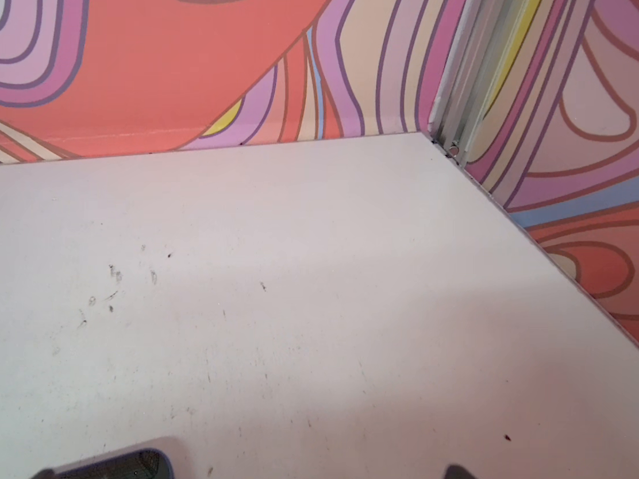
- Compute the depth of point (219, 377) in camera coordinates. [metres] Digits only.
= 0.199
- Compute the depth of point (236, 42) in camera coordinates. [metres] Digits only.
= 0.372
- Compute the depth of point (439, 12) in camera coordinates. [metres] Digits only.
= 0.414
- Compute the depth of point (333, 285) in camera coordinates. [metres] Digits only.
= 0.263
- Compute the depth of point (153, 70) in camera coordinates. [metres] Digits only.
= 0.361
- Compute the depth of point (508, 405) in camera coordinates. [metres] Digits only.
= 0.215
